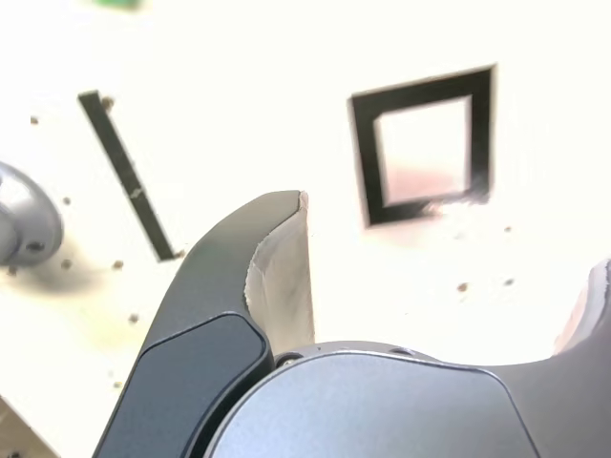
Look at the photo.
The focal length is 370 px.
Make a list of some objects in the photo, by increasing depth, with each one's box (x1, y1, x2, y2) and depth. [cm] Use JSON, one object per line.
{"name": "black square frame", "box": [351, 68, 494, 225], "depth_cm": 25.8}
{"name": "black strip", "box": [78, 91, 176, 261], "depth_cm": 26.7}

